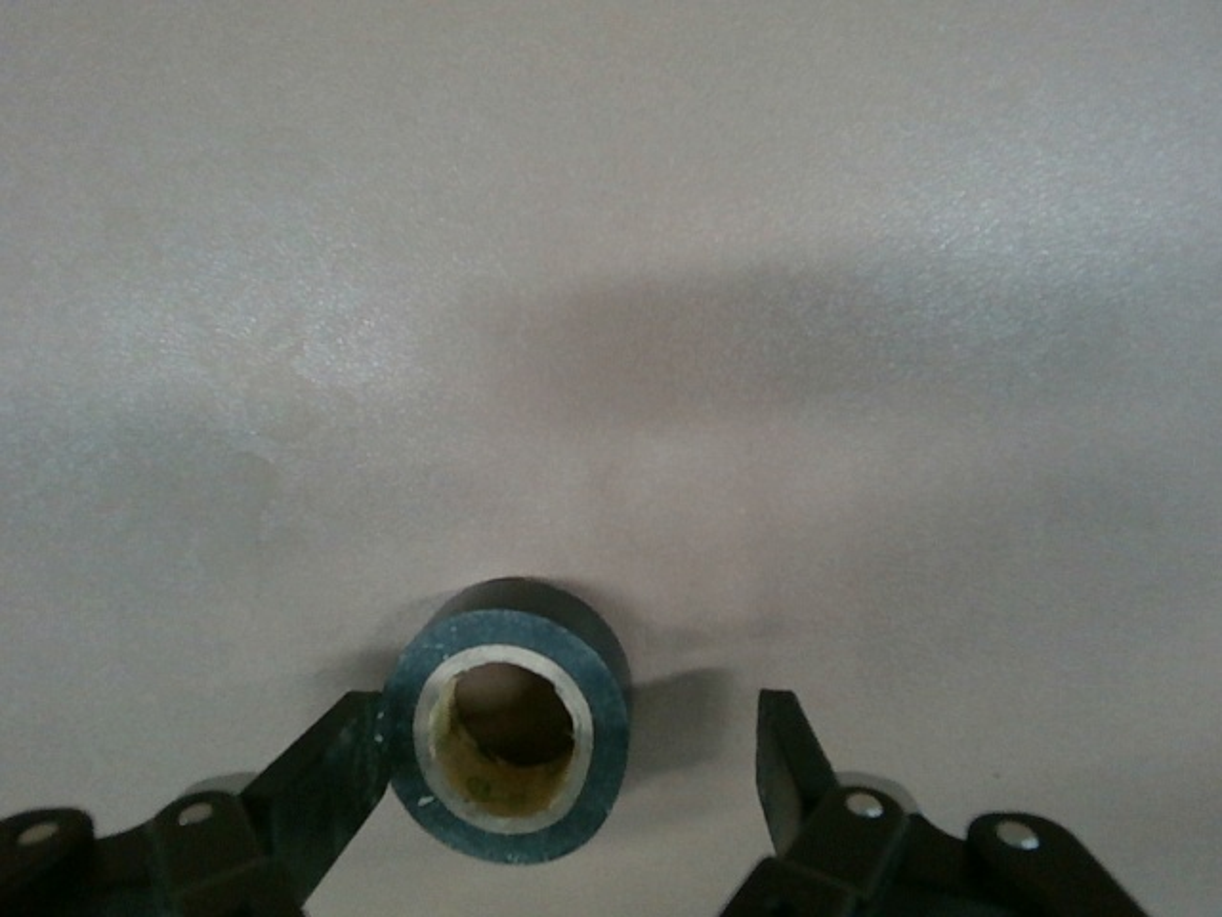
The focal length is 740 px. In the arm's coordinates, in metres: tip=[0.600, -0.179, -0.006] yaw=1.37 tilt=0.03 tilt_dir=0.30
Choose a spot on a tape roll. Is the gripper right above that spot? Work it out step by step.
Tape roll: pixel (512, 723)
Spot straight below the gripper: (570, 746)
Gap right in the image ~ -0.012 m
Gap up in the image ~ 0.008 m
Image right, in the arm's axes = (cos(yaw), sin(yaw)) = (cos(1.37), sin(1.37)) = (0.199, 0.980)
Image up, in the arm's axes = (-sin(yaw), cos(yaw)) = (-0.980, 0.199)
Move = gap right * image right + gap up * image up = -0.012 * (0.199, 0.980) + 0.008 * (-0.980, 0.199) = (-0.010, -0.010) m
Target = tip + move = (0.600, -0.179) + (-0.010, -0.010) = (0.590, -0.189) m
Length of the move = sqrt((-0.010)**2 + (-0.010)**2) = 0.014 m
Lined up (within 0.02 m)? 0.014 < 0.02, so yes
